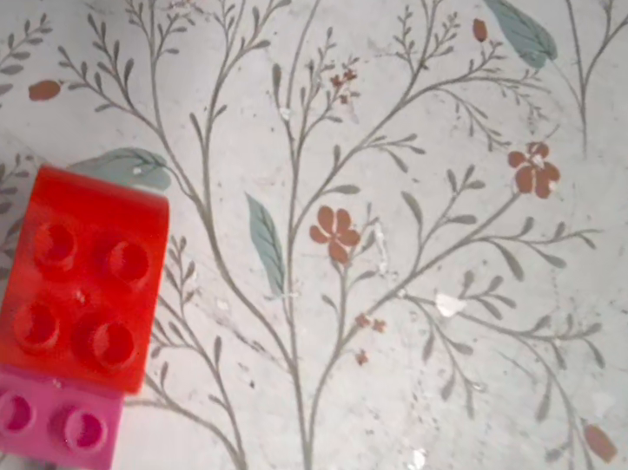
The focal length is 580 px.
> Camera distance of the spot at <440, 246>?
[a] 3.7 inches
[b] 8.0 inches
[b] 8.0 inches
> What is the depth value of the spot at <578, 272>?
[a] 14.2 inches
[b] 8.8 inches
[b] 8.8 inches
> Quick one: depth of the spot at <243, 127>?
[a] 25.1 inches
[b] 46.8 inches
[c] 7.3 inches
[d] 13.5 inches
[c] 7.3 inches
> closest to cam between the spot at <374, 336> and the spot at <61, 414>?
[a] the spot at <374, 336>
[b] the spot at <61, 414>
[b] the spot at <61, 414>
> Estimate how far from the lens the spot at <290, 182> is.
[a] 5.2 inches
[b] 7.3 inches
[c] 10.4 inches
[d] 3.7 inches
[b] 7.3 inches
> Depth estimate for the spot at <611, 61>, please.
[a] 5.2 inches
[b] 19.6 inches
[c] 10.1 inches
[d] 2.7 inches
[c] 10.1 inches
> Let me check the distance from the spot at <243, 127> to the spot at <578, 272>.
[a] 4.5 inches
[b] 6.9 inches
[a] 4.5 inches
